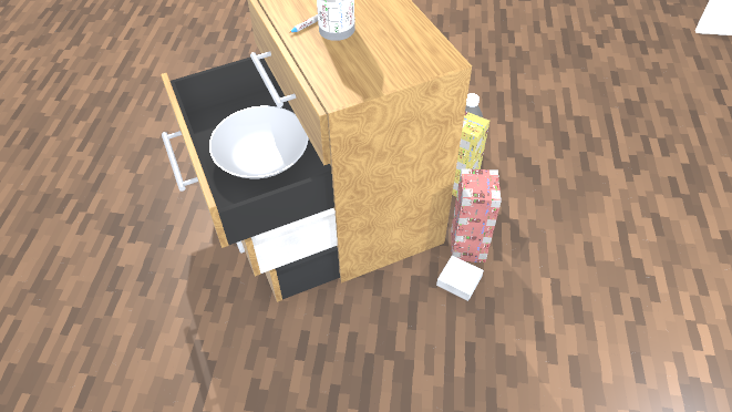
* **estimated 3D distance, the bowl at (258, 142) to point (219, 195):** 6 inches
* **estimated 3D distance, the box at (475, 214) to point (344, 220):** 10 inches
* **estimated 3D distance, point (412, 264) to point (443, 223):** 4 inches
* **estimated 3D distance, point (412, 214) to point (708, 309):** 23 inches
* **sensor-to-box at (475, 214) distance:** 45 inches
